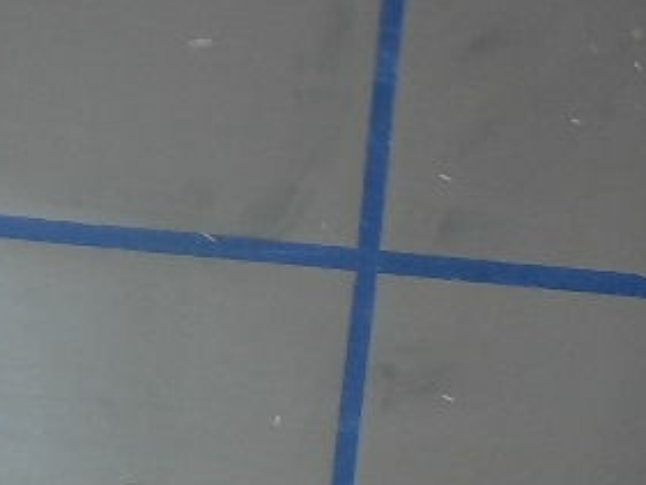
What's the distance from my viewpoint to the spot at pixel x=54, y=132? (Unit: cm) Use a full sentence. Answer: From the lens, the spot at pixel x=54, y=132 is about 46.0 cm away.
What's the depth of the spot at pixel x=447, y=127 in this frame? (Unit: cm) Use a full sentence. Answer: In camera coordinates, the spot at pixel x=447, y=127 has a depth of 45.7 cm.
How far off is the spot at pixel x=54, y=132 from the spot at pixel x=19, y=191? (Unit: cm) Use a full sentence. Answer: As the crow flies, the spot at pixel x=19, y=191 to the spot at pixel x=54, y=132 is 3.0 cm.
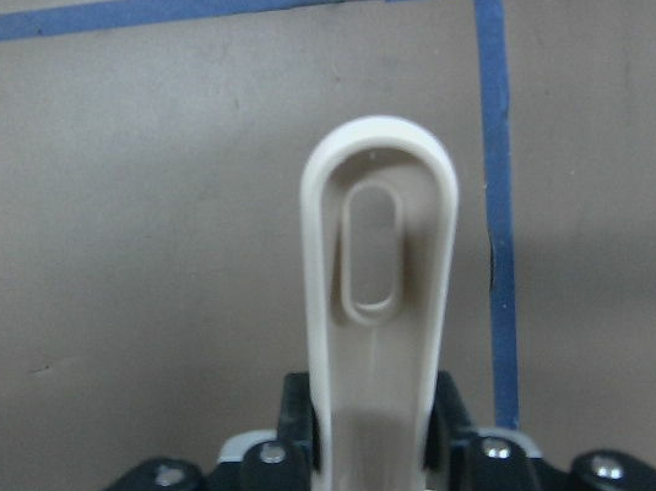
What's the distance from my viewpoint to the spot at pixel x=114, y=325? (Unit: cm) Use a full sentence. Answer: From the lens, the spot at pixel x=114, y=325 is about 23.7 cm away.
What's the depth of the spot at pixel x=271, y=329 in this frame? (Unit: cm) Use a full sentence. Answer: In camera coordinates, the spot at pixel x=271, y=329 has a depth of 23.4 cm.
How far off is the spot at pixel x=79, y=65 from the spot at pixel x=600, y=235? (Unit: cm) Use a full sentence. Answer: As the crow flies, the spot at pixel x=600, y=235 to the spot at pixel x=79, y=65 is 21.3 cm.
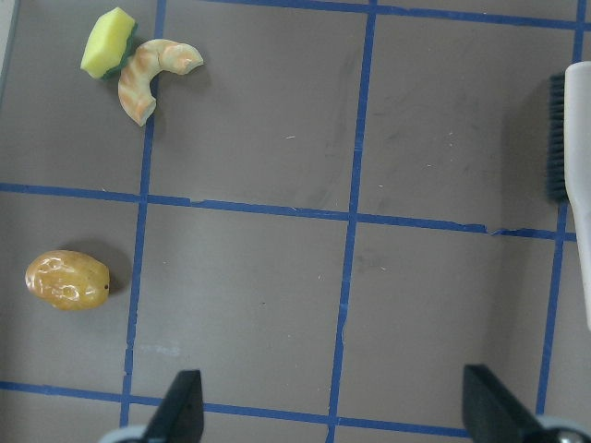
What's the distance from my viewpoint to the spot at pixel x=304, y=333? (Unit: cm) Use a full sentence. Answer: From the lens, the spot at pixel x=304, y=333 is about 50.0 cm away.
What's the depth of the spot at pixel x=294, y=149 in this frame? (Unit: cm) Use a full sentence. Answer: In camera coordinates, the spot at pixel x=294, y=149 has a depth of 49.5 cm.
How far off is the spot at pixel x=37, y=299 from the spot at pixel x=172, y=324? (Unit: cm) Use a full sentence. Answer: As the crow flies, the spot at pixel x=172, y=324 to the spot at pixel x=37, y=299 is 16.5 cm.
